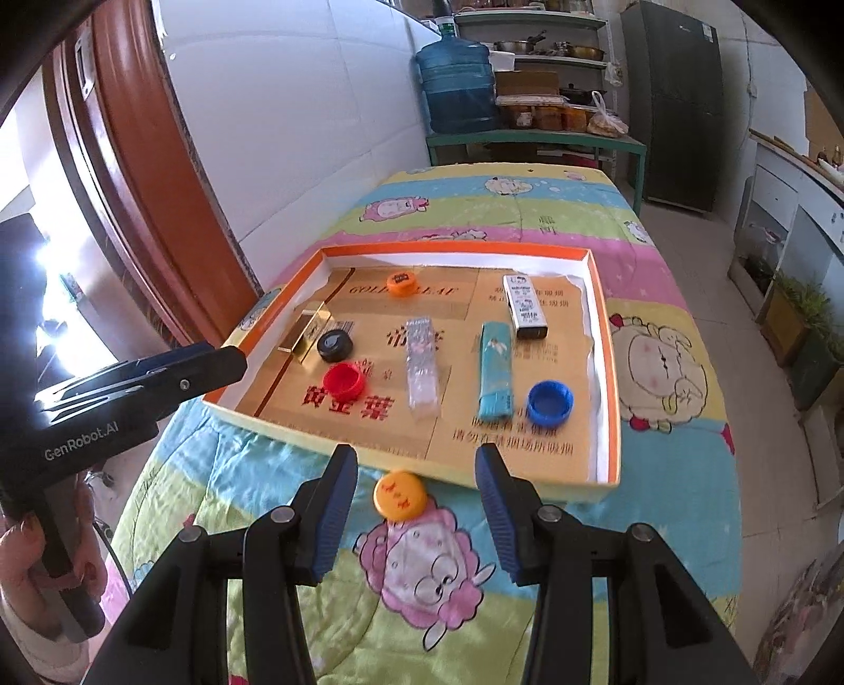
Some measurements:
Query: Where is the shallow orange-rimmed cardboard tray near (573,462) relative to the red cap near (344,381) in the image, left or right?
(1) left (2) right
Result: (2) right
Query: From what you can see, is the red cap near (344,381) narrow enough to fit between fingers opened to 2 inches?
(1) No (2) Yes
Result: (2) Yes
